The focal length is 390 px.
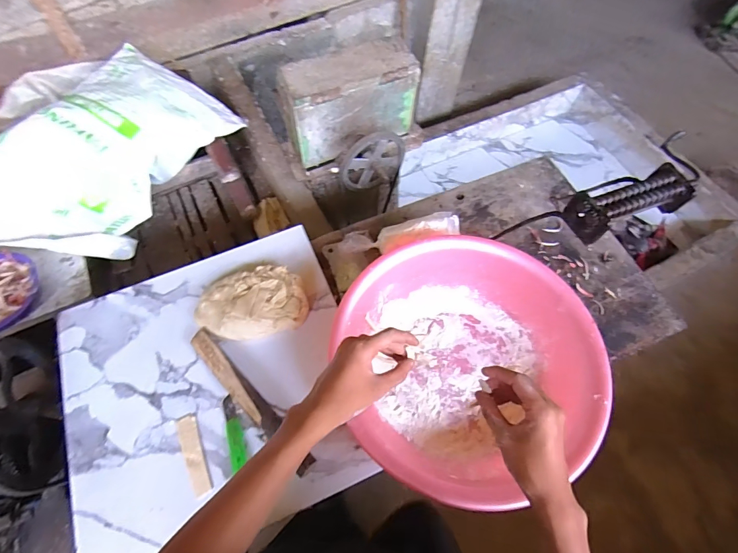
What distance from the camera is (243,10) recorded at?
4.767 feet

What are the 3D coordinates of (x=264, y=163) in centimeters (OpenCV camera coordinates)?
(-32.5, -35.2, 120.5)

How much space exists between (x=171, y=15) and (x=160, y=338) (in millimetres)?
1230

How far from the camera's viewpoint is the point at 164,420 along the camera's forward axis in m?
0.639

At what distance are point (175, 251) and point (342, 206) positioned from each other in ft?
1.791

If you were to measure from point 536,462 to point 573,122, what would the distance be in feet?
7.586

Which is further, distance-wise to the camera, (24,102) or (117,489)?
(24,102)

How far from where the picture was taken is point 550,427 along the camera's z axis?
39.9 centimetres

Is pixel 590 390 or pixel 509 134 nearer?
pixel 590 390

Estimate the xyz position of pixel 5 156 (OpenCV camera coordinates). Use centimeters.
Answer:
(-88.0, -29.0, 93.8)

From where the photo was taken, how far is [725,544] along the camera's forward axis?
133.3 cm

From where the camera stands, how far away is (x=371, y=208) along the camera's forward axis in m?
1.318

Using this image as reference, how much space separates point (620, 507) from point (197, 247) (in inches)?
74.74

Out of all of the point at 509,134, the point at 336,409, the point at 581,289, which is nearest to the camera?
the point at 336,409

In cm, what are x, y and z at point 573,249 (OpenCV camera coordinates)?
(43.4, -5.7, 82.3)

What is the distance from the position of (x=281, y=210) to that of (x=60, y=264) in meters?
0.603

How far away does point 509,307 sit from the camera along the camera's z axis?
0.731 meters

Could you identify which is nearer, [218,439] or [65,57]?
[218,439]

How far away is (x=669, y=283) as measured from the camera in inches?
62.30

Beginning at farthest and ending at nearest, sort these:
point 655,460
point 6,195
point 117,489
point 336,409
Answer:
point 655,460 > point 6,195 > point 117,489 > point 336,409

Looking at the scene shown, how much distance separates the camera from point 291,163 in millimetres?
1116

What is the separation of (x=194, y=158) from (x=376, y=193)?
56.8 centimetres

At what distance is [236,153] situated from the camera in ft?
4.584
